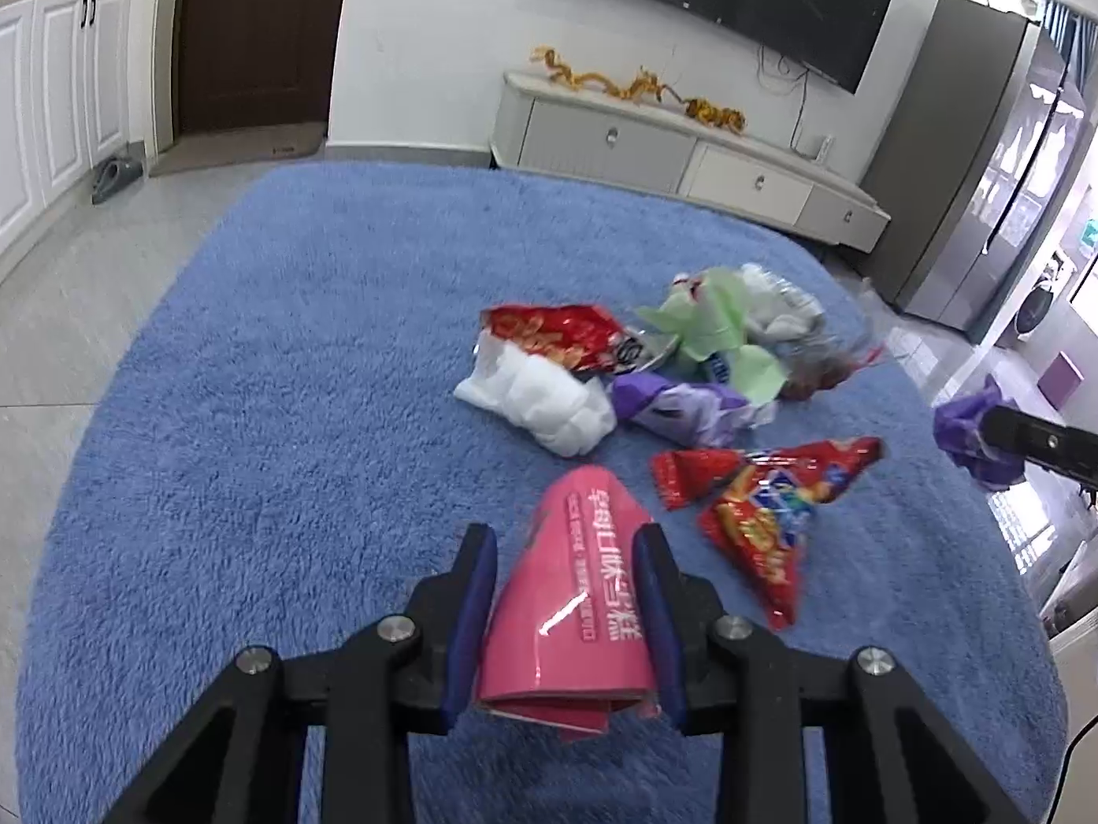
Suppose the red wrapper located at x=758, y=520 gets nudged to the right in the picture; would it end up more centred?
no
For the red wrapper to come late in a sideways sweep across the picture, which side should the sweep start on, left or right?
left
